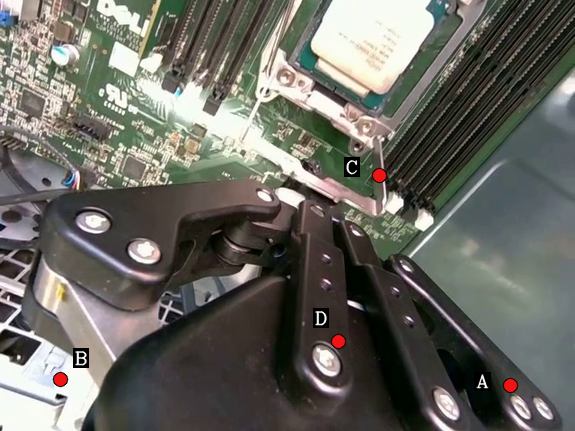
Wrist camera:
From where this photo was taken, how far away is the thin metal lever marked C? Depth: 0.188 meters.
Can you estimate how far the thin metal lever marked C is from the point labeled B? My estimate is 0.186 meters.
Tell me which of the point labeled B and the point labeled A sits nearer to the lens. It looks like the point labeled A is nearer.
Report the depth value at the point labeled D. Looks like 0.068 meters.
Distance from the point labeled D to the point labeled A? 0.052 meters or so.
